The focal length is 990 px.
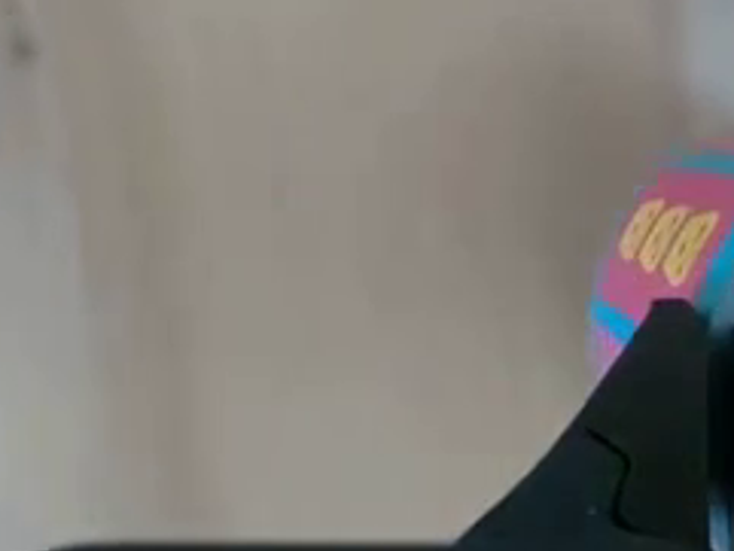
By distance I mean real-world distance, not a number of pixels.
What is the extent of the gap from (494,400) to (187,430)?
0.173 ft

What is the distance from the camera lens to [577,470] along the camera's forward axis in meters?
0.068

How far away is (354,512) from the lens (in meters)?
0.188

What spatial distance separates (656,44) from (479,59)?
0.031 meters

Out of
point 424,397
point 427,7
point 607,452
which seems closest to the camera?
point 607,452

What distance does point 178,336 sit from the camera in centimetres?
17.8

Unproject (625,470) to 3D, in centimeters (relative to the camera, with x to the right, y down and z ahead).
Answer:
(1.8, 1.3, 6.7)

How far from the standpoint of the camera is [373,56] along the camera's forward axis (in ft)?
0.536

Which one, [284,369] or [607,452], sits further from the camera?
[284,369]

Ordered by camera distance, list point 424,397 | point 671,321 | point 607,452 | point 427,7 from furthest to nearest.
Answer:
point 424,397, point 427,7, point 671,321, point 607,452

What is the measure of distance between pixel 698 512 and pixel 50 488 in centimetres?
19.2

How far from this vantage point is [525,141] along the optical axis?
0.550 feet

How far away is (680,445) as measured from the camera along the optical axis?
0.070 metres

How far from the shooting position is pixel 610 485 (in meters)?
0.065

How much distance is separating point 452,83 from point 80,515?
5.06 inches

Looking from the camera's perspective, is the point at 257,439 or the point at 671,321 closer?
the point at 671,321

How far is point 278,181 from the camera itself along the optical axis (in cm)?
17.0

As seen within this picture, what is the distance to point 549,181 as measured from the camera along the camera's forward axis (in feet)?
0.556

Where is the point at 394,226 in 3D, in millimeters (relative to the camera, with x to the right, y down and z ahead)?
(5, -8, 172)

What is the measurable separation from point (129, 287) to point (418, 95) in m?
0.056

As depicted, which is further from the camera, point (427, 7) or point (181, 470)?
point (181, 470)

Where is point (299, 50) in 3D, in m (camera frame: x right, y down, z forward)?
(-0.010, -0.036, 0.163)
